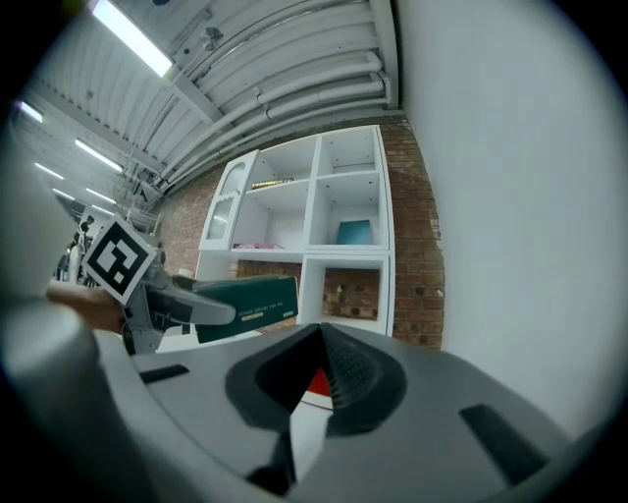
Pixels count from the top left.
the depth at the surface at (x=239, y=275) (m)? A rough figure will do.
Looks like 1.00 m.
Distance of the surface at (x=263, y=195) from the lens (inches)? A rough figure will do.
The depth is 29 in.
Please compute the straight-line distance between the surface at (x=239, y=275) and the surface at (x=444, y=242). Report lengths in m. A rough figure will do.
Close to 1.29 m.
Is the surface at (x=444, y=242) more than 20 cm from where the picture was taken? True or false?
True.
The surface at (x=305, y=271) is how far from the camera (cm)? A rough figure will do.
I'd estimate 51 cm.
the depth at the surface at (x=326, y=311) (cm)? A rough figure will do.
Somewhere near 75 cm.
